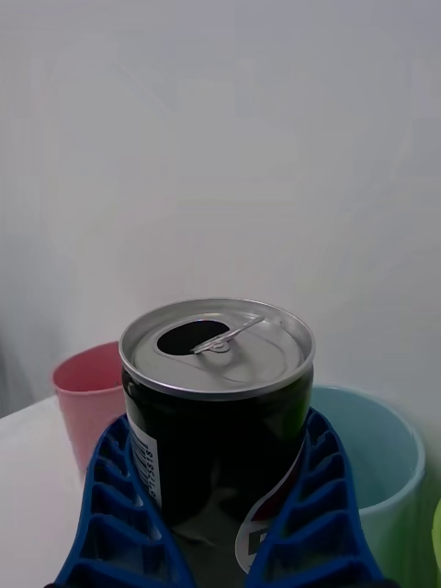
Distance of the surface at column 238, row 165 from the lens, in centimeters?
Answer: Roughly 39.6 centimeters.
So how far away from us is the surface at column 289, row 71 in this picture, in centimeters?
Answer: Roughly 32.9 centimeters.
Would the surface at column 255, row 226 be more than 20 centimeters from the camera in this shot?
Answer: Yes.
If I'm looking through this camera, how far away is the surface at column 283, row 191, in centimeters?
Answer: Around 36.6 centimeters.
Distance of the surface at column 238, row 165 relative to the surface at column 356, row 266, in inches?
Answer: Roughly 6.6 inches in a straight line.
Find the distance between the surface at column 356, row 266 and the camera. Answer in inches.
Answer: 13.1 inches from the camera.
